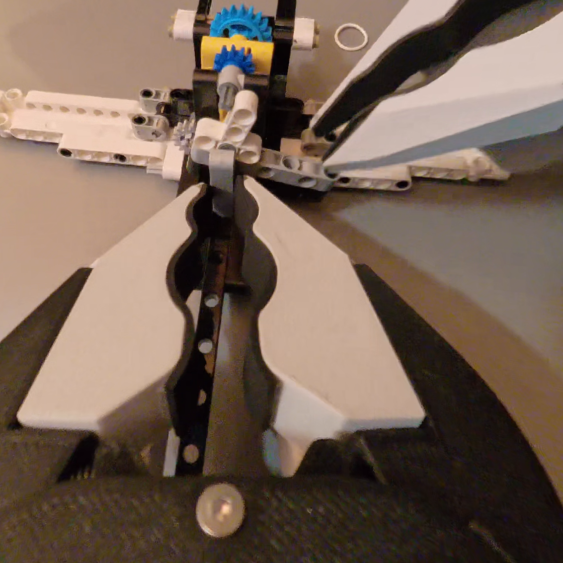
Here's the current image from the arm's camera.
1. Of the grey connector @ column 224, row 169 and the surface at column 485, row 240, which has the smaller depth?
The grey connector @ column 224, row 169
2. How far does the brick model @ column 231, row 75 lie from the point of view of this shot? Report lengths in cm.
~11.9 cm
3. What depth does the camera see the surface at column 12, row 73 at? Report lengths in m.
~0.177 m
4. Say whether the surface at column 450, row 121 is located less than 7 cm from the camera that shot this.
No
